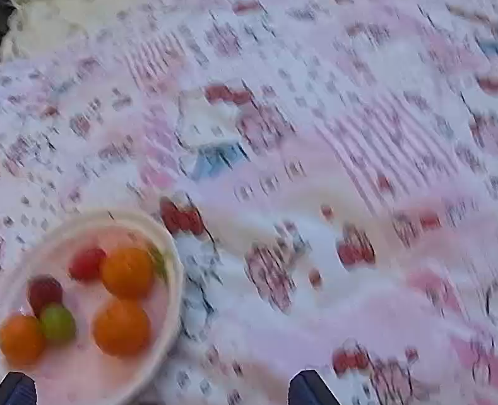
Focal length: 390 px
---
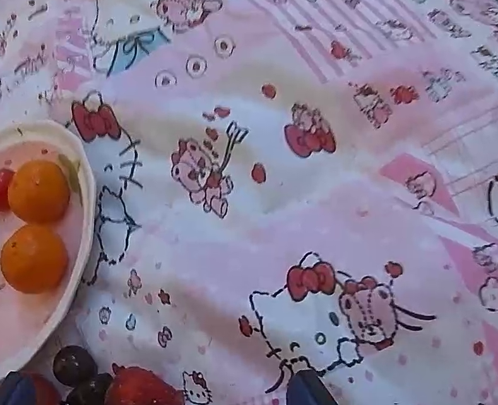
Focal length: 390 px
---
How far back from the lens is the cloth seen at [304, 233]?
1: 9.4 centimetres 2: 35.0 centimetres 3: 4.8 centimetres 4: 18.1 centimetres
4
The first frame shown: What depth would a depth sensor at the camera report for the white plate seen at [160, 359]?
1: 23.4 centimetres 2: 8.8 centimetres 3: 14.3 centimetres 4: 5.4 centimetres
1
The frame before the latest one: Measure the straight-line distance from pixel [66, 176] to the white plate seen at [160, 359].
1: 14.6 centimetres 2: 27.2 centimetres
2
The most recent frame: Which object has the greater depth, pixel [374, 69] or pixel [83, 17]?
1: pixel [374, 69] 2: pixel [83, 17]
2
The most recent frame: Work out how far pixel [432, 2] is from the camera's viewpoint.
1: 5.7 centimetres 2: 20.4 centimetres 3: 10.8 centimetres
2
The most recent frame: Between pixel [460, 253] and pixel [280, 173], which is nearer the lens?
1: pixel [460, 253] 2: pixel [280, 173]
1
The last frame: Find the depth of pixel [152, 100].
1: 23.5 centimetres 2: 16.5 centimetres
1
